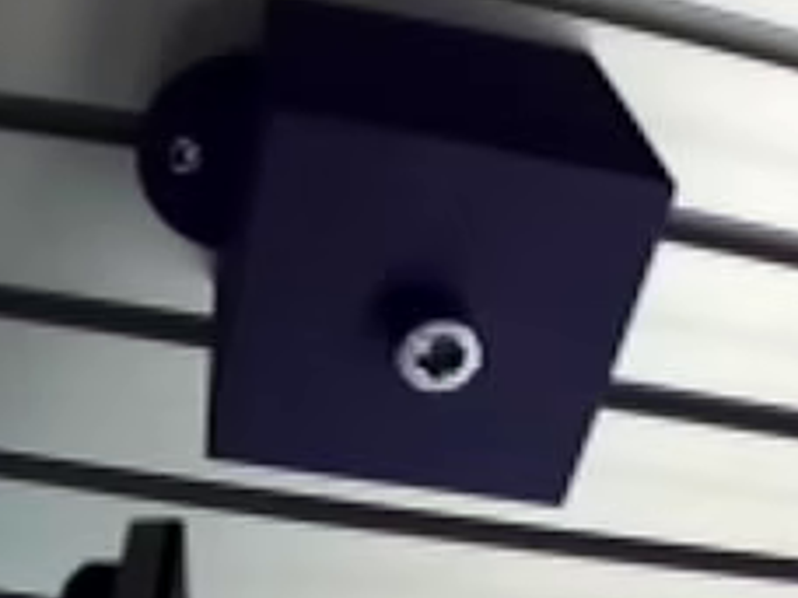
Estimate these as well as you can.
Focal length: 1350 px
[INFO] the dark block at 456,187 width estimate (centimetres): 7.4
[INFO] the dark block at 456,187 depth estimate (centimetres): 23.2
